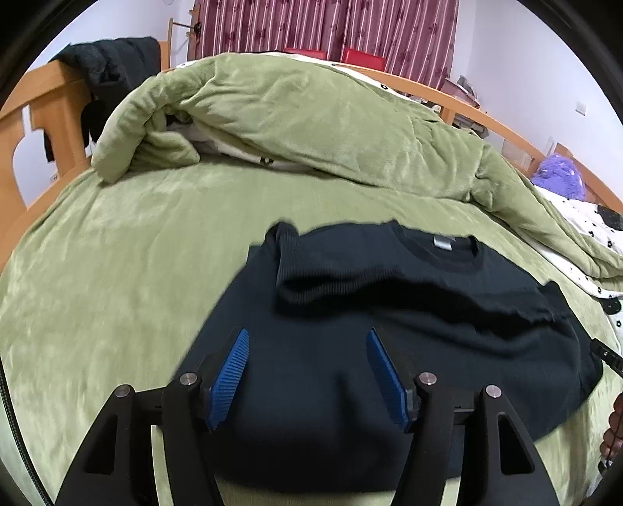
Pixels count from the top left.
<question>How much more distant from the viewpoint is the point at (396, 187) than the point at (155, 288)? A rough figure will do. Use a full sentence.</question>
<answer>How much farther the point at (396, 187) is than the point at (155, 288) from the camera: 8 inches.</answer>
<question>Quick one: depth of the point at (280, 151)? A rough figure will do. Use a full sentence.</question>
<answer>The scene depth at the point at (280, 151) is 16 inches.</answer>
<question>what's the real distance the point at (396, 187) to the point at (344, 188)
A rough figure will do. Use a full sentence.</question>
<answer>Measured in 3D, the distance from the point at (396, 187) to the point at (344, 188) is 4 inches.</answer>
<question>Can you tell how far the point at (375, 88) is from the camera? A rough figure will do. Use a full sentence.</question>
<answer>From the viewpoint of this photo, the point at (375, 88) is 20 inches away.</answer>
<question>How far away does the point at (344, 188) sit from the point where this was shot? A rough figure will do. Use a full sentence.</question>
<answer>The point at (344, 188) sits 16 inches from the camera.</answer>
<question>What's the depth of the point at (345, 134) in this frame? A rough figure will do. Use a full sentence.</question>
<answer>The depth of the point at (345, 134) is 16 inches.</answer>
